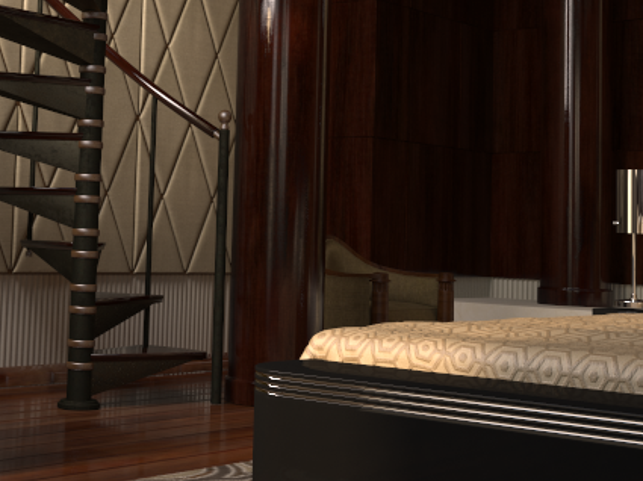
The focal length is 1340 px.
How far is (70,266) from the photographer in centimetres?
409

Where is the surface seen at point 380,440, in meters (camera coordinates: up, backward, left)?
(-0.29, -2.00, -0.08)

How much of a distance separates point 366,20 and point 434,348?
3838mm

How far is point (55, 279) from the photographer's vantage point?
4733mm

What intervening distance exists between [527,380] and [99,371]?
86.0 inches

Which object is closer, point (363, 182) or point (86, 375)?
point (86, 375)

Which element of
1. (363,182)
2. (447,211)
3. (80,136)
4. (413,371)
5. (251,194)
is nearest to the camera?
(413,371)

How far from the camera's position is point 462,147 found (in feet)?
21.3

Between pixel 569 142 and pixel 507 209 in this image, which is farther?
pixel 507 209

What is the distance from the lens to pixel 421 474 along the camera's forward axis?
6.44 feet

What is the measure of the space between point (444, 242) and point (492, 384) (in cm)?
433

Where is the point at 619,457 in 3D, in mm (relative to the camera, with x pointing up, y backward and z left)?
(-272, -1795, -375)

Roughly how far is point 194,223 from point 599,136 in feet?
6.39

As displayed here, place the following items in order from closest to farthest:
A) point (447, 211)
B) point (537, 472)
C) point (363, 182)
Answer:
1. point (537, 472)
2. point (363, 182)
3. point (447, 211)

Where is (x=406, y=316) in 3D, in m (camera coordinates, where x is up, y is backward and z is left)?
(-0.28, -5.09, -0.31)

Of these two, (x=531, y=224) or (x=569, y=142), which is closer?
(x=569, y=142)

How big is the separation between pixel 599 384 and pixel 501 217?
4.67m

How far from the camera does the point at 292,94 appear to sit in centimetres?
430

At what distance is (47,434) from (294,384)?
160 centimetres

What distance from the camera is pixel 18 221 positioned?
455 cm

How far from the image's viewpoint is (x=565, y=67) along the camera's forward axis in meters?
6.11

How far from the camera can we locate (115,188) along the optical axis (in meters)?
4.95

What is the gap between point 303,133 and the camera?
4.32m
